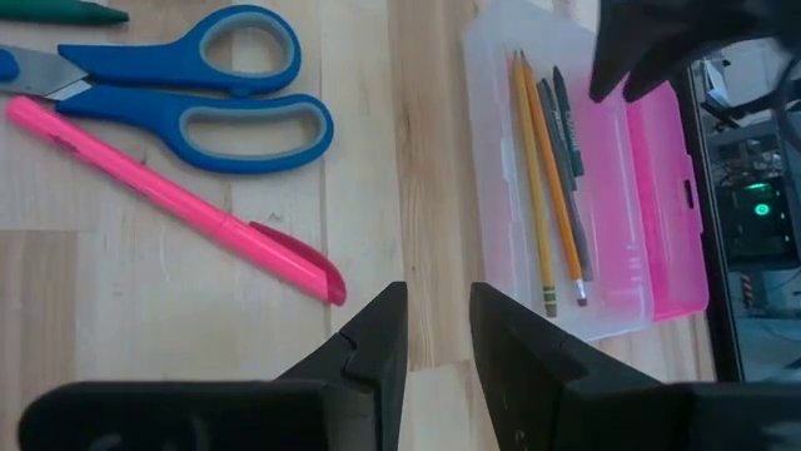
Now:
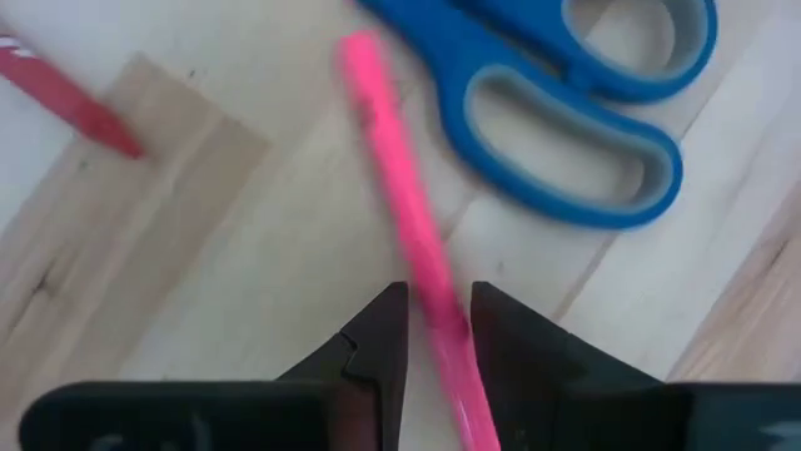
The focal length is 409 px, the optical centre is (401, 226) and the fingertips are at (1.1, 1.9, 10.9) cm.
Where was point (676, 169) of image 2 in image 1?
[322, 109]
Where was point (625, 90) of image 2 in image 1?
[270, 85]
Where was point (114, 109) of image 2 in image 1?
out of view
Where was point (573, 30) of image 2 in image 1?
[220, 69]
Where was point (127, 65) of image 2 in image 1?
out of view
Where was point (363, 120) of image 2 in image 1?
[113, 176]
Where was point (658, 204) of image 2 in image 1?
[327, 130]
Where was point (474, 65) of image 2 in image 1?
[175, 115]
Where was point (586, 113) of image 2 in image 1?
[257, 107]
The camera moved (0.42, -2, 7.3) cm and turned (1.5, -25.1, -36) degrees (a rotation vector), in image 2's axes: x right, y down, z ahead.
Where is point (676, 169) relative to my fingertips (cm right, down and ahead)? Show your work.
Same point in image 1: (322, 109)
Lens distortion: small
Corrected for the turn = (322, 109) rotated by (-1.5, 25.1, 36) degrees = (578, 146)
Shift in x = 578 - 676 = -98 px
Pixels from centre = 578 - 401 = 177 px
Depth = (focal length * move right - pixels from centre * move ahead) / shift = (409 * 0.42 - 177 * 7.3) / (-98) = (171.78 - 1292.1) / (-98) = -1120.32 / (-98) = 11.4 cm
Right of the camera = (x - centre x) * depth / focal length = (676 - 401) * 11.4 / 409 = 7.7 cm
Down from the camera = (y - centre y) * depth / focal length = (169 - 226) * 11.4 / 409 = -1.6 cm
From the fingertips = (right, down, depth) - fingertips = (7.7, -1.6, 11.4) - (1.1, 1.9, 10.9) = (6.6, -3.5, 0.5) cm
Is that point where the fingertips would close? no
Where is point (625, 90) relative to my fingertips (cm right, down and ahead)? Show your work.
Same point in image 1: (270, 85)
Lens distortion: small
Corrected for the turn = (270, 85) rotated by (-1.5, 25.1, 36) degrees = (546, 101)
Shift in x = 546 - 625 = -79 px
Pixels from centre = 546 - 401 = 145 px
Depth = (focal length * move right - pixels from centre * move ahead) / shift = (409 * 0.42 - 145 * 7.3) / (-79) = (171.78 - 1058.5) / (-79) = -886.72 / (-79) = 11.2 cm
Right of the camera = (x - centre x) * depth / focal length = (625 - 401) * 11.2 / 409 = 6.1 cm
Down from the camera = (y - centre y) * depth / focal length = (90 - 226) * 11.2 / 409 = -3.7 cm
From the fingertips = (right, down, depth) - fingertips = (6.1, -3.7, 11.2) - (1.1, 1.9, 10.9) = (5.0, -5.6, 0.3) cm
Is that point where the fingertips would close? no
